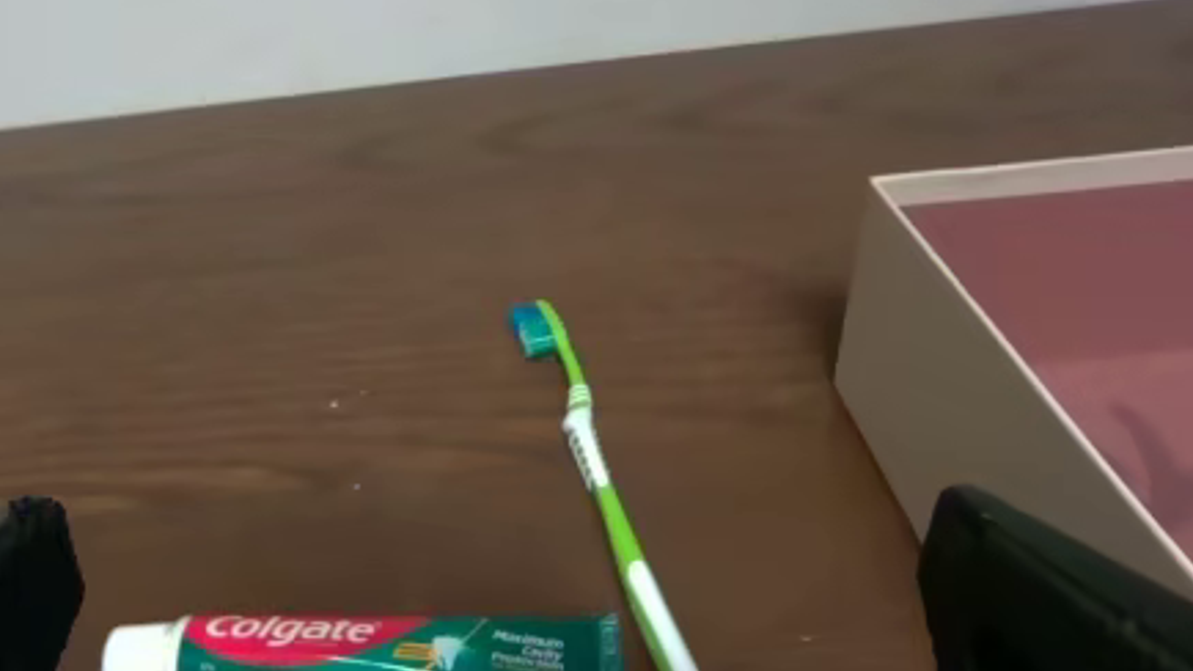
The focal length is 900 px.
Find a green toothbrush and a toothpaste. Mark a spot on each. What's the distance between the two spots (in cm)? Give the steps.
Green toothbrush: at (540, 328), depth: about 37.5 cm
Toothpaste: at (479, 664), depth: about 24.3 cm
Difference across the image: about 8.0 cm
Depth difference = 37.5 - 24.3 = 13.2 cm
Distance = sqrt(difference across the image^2 + depth difference^2) = sqrt(8.0^2 + 13.2^2) = 15.4 cm
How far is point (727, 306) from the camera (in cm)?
39.1
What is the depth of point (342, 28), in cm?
60.0
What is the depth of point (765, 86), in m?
0.572
